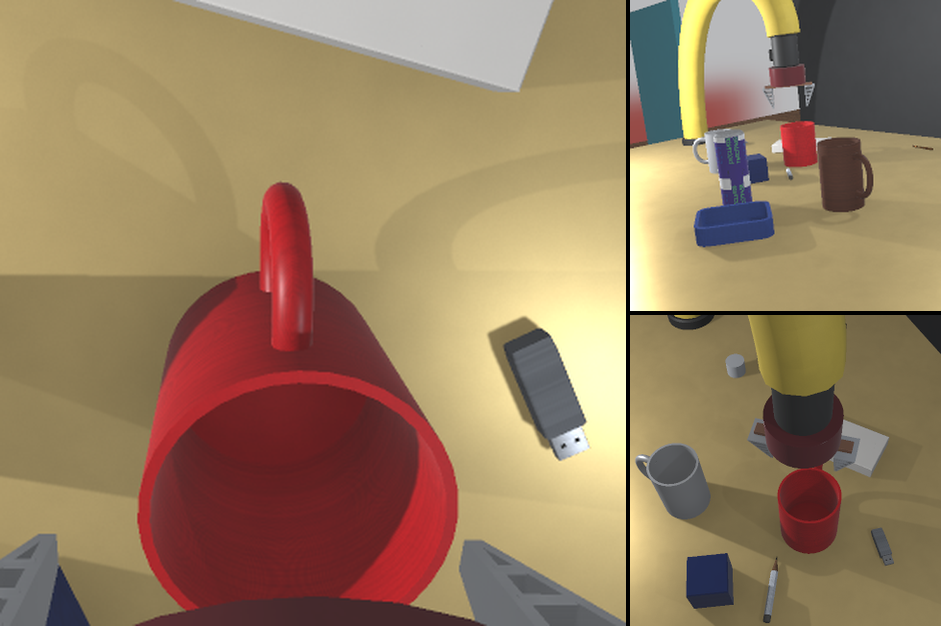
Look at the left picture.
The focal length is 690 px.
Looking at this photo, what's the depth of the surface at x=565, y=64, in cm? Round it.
23 cm
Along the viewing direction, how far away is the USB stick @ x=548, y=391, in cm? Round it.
26 cm
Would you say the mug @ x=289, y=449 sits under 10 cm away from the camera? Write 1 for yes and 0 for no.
0
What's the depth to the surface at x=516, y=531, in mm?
288 mm
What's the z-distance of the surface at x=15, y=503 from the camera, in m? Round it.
0.26 m
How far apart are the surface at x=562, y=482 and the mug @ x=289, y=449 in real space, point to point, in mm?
109 mm
